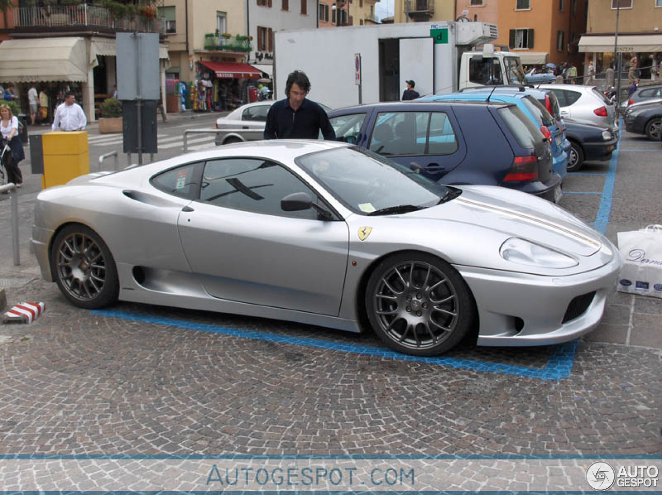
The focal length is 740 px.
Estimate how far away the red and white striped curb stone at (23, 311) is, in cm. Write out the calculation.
Endpoints: (3, 313), (42, 313)
Real size ~ 30.6 cm
Size in pixels = 42 - 3 = 39 px
Depth = focal length * real size / size in pixels = 740 * 30.6 / 39 = 580.6 cm
